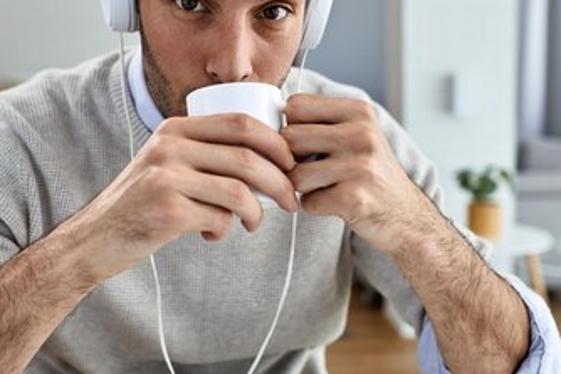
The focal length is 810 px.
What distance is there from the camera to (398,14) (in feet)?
10.8

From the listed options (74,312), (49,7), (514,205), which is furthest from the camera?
(49,7)

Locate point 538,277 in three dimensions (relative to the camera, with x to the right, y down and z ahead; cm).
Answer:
(103, 36, 338)

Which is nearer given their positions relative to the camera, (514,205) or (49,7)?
(514,205)

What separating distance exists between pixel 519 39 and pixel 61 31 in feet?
13.2

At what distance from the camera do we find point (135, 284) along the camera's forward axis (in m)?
1.02

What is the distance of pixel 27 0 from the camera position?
23.8ft

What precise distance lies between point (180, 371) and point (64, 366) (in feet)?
0.49

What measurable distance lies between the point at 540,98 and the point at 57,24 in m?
4.28

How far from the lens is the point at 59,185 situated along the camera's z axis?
100 centimetres

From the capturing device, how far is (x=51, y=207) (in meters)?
1.00

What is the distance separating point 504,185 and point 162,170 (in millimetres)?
2968

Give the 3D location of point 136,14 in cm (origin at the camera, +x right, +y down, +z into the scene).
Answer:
(-18, -21, 98)

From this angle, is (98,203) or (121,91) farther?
(121,91)

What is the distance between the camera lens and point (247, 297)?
3.49 feet

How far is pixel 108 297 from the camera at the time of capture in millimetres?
1005

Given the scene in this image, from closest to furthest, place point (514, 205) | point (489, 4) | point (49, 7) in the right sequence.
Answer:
point (489, 4) → point (514, 205) → point (49, 7)

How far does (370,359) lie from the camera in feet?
10.2

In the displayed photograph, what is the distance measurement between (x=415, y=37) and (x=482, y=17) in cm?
29

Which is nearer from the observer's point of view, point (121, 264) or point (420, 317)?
point (121, 264)

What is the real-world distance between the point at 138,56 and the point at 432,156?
8.00 feet

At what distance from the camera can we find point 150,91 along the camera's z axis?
1.03 meters

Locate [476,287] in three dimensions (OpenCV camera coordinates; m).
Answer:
(0.21, 0.11, 0.92)
